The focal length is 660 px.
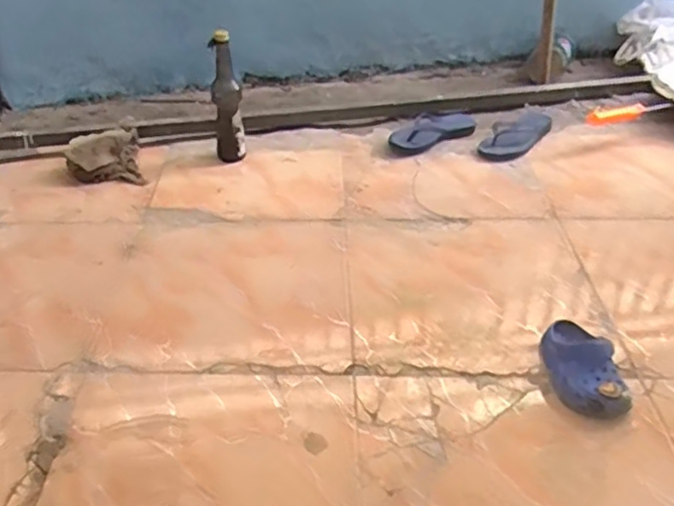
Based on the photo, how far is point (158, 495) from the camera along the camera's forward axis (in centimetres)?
80.4

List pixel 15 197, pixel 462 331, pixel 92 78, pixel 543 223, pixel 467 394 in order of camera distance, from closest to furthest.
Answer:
pixel 467 394, pixel 462 331, pixel 543 223, pixel 15 197, pixel 92 78

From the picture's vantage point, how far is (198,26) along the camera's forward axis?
5.599 ft

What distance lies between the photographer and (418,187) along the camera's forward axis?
4.557 ft

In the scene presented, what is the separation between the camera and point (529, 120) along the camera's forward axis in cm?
160.6

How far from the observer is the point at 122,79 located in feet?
5.639

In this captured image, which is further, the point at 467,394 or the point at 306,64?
the point at 306,64

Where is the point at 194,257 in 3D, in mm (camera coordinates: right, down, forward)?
(-254, 8, 1150)

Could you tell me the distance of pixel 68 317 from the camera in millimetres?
1077

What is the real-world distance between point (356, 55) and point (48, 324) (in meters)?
1.134

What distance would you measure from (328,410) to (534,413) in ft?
0.910

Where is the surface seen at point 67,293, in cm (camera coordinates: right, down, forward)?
(-47.6, 7.2, 111.9)

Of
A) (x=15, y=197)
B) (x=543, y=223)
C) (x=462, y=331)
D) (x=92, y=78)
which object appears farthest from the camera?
(x=92, y=78)

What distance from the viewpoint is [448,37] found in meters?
1.865

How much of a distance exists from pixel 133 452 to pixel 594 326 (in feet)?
2.310

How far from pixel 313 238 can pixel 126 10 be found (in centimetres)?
86.8

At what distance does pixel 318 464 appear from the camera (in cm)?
84.4

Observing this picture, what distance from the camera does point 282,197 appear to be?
1.341 meters

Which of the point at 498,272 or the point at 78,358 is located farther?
the point at 498,272

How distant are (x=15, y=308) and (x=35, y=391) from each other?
22.0cm

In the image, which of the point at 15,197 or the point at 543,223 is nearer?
the point at 543,223

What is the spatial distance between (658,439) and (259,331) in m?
0.562

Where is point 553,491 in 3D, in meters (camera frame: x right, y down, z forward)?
(0.261, 0.290, 0.831)
